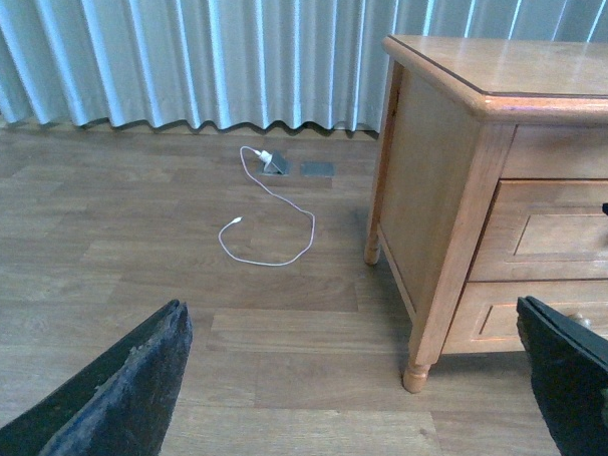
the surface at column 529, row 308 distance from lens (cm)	9.6
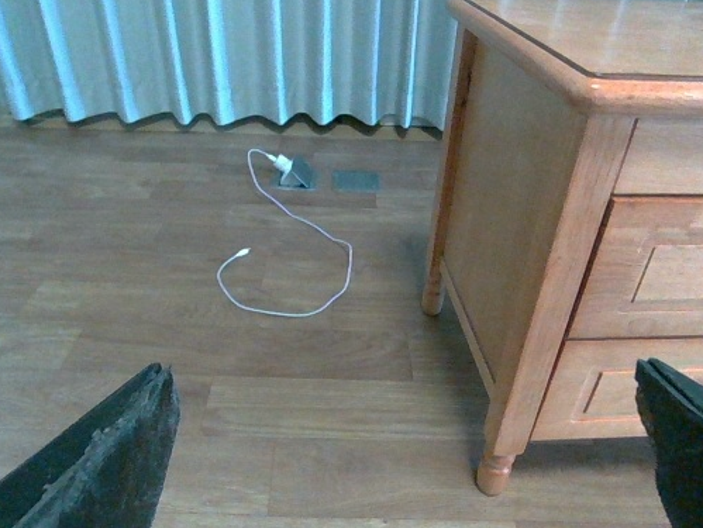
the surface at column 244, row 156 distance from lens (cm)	166.2
